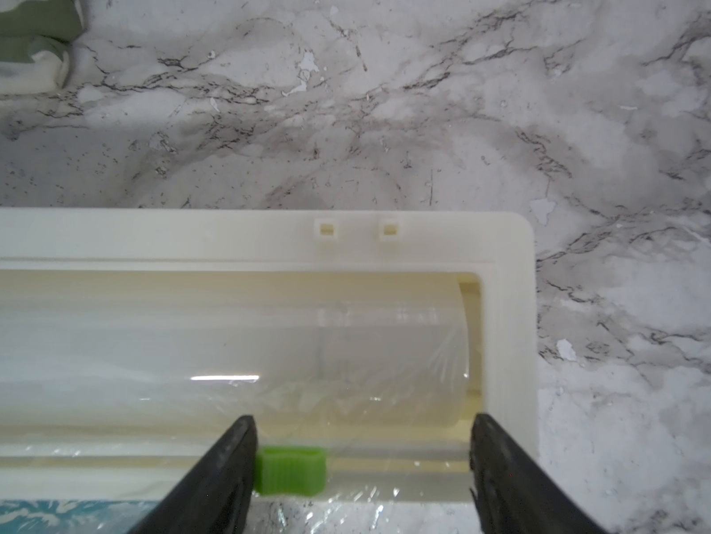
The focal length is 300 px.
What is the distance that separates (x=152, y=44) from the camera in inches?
7.14

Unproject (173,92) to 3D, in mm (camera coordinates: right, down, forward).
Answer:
(-110, -99, 180)

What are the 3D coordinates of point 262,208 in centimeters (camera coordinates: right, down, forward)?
(-5.5, -3.3, 17.8)

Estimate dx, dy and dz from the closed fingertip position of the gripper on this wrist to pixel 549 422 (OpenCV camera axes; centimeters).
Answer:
(11.3, 3.5, 8.0)

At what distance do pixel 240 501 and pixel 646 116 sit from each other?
27.9 cm

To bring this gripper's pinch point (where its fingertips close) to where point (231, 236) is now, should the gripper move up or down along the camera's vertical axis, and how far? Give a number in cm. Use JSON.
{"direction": "up", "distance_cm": 5.9}

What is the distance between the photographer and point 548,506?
0.06 m

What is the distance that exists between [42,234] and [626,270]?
28.0 centimetres

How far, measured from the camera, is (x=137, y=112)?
180 millimetres

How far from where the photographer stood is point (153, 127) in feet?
0.59

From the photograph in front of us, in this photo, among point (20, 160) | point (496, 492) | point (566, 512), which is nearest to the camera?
point (566, 512)

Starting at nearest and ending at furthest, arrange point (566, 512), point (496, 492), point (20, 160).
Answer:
point (566, 512) → point (496, 492) → point (20, 160)

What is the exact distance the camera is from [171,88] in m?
0.18

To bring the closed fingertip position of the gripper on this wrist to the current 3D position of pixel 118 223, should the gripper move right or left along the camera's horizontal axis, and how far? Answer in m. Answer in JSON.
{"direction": "left", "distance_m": 0.080}

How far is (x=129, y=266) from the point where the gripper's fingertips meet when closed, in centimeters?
9.2

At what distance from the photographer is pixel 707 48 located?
0.19 metres

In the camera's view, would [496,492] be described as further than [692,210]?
No

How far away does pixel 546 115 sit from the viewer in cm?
18.3

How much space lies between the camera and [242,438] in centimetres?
8.6

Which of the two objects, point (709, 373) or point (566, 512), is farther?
point (709, 373)

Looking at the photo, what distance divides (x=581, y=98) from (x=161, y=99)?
25.8 centimetres

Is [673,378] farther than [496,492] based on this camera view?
Yes

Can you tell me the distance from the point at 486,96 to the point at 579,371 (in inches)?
6.46

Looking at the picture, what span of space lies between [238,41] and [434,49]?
0.12 m

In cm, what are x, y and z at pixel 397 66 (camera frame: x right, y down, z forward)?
(2.6, -11.5, 18.3)

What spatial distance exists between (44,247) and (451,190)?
18.4cm

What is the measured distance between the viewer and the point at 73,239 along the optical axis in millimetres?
99
